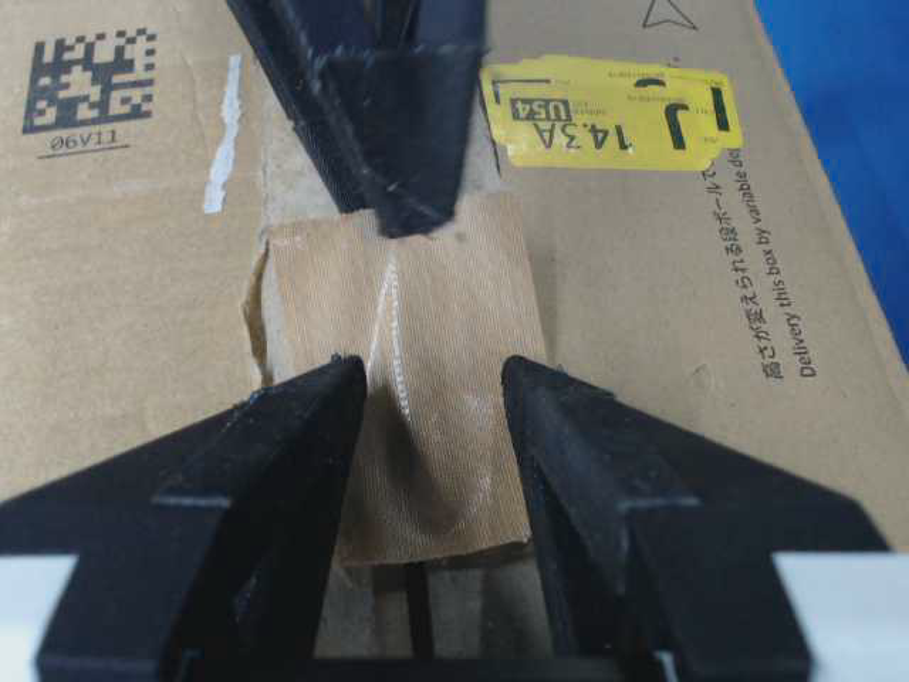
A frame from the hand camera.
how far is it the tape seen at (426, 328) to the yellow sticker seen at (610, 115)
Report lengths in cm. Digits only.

7.9

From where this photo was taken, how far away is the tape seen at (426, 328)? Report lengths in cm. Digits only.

16.1

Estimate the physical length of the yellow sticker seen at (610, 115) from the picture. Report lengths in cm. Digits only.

5.7

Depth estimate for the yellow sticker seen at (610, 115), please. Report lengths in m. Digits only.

0.208

